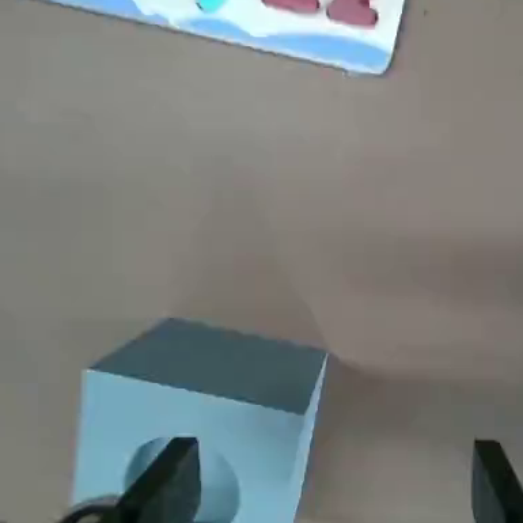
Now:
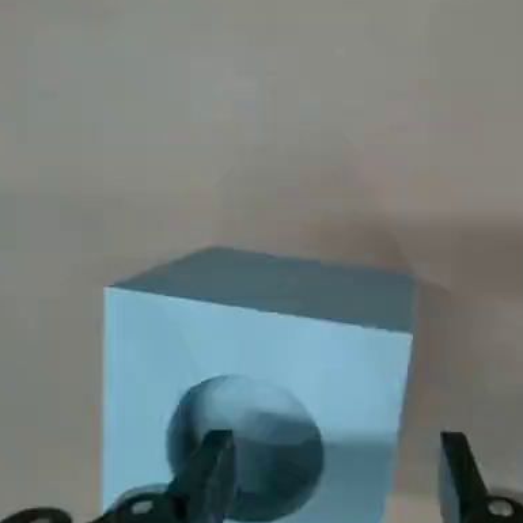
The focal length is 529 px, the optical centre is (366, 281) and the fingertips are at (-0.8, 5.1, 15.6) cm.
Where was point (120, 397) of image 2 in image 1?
[90, 448]
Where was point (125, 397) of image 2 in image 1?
[94, 448]
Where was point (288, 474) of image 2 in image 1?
[214, 508]
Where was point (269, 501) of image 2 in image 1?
out of view
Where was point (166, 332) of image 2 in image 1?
[128, 403]
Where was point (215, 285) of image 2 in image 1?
[168, 365]
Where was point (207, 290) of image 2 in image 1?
[162, 369]
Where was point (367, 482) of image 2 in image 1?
[275, 516]
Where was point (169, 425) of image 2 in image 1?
[125, 470]
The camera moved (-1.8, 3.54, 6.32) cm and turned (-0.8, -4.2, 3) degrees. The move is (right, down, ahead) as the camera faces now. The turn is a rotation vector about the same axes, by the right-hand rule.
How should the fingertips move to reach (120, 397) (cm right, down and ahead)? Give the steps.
Same point in image 1: (90, 448)
Lens distortion: small
With the camera's turn undone = (90, 448) rotated by (0.8, 4.2, -3) degrees = (147, 447)
Parallax in y = 447 - 397 = 50 px
Pixels from centre = 447 - 281 = 166 px
Depth = (focal length * move down - pixels from centre * move ahead) / parallax = (529 * 3.54 - 166 * 6.32) / 50 = (1872.66 - 1049.12) / 50 = 823.54 / 50 = 16.5 cm
Right of the camera = (x - centre x) * depth / focal length = (120 - 366) * 16.5 / 529 = -7.7 cm
Down from the camera = (y - centre y) * depth / focal length = (397 - 281) * 16.5 / 529 = 3.6 cm
Offset = (right, down, depth) - fingertips = (-7.7, 3.6, 16.5) - (-0.8, 5.1, 15.6) = (-6.9, -1.5, 0.9) cm
Between the fingers? no
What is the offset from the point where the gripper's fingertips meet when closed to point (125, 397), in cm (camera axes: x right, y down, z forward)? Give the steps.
Same point in image 1: (94, 448)
Lens distortion: small
With the camera's turn undone = (94, 448) rotated by (0.8, 4.2, -3) degrees = (151, 447)
Parallax in y = 447 - 397 = 50 px
Pixels from centre = 447 - 281 = 166 px
Depth = (focal length * move down - pixels from centre * move ahead) / parallax = (529 * 3.54 - 166 * 6.32) / 50 = (1872.66 - 1049.12) / 50 = 823.54 / 50 = 16.5 cm
Right of the camera = (x - centre x) * depth / focal length = (125 - 366) * 16.5 / 529 = -7.5 cm
Down from the camera = (y - centre y) * depth / focal length = (397 - 281) * 16.5 / 529 = 3.6 cm
Offset = (right, down, depth) - fingertips = (-7.5, 3.6, 16.5) - (-0.8, 5.1, 15.6) = (-6.7, -1.5, 0.9) cm
Between the fingers? no
